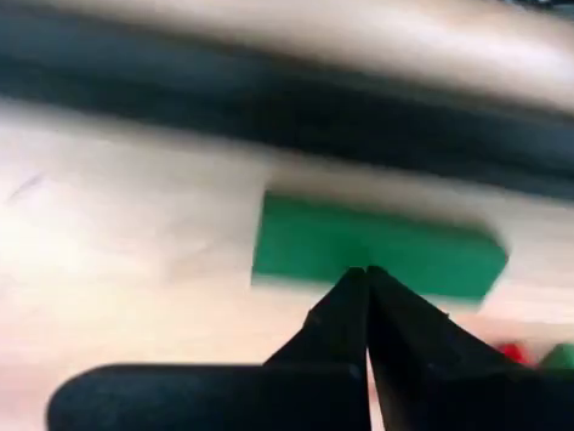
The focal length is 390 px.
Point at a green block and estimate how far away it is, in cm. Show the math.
Location: (320, 237)
Edge pixels: (259, 232), (499, 273)
Size in pixels = √((499 − 259)² + (273 − 232)²) = 243 px
Physical size ≈ 7.6 cm
Distance from the camera = focal length × physical size ÷ size in pixels = 390 × 7.6 ÷ 243 = 12.2 cm
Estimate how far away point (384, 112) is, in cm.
8.2
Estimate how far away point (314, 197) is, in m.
0.114
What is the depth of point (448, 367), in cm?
5.7
